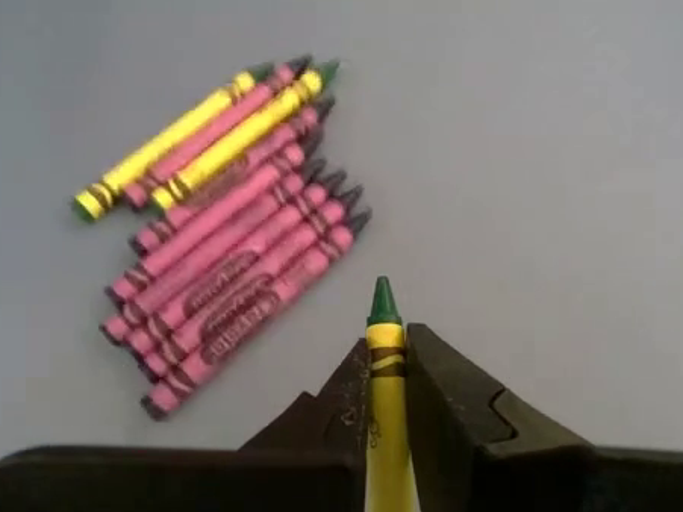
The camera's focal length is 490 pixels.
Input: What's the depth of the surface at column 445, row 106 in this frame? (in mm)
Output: 195 millimetres.
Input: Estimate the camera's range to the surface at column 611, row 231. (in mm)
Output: 177 millimetres.
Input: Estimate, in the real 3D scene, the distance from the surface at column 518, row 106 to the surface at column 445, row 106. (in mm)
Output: 29 millimetres.
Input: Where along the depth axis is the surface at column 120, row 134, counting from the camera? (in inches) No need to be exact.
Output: 7 inches.
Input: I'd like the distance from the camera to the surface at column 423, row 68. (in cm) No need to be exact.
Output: 20 centimetres.
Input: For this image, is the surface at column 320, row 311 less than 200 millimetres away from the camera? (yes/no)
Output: Yes.
